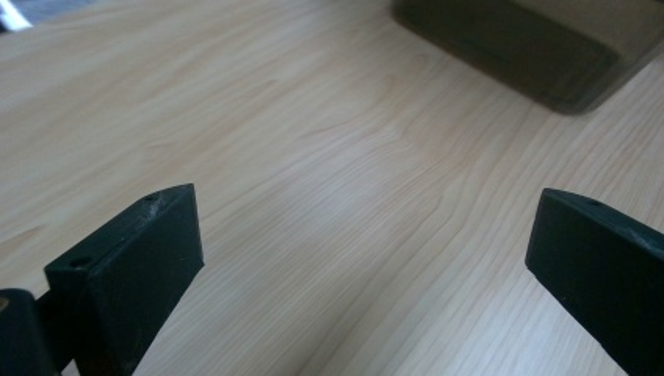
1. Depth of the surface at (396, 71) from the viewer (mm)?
approximately 279 mm
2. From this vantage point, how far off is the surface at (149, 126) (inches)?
approximately 9.2 in
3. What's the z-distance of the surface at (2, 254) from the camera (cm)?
approximately 18.2 cm
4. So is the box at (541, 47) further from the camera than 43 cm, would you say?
no
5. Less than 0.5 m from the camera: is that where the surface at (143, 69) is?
yes
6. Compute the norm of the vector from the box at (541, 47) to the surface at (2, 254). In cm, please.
approximately 37.8 cm
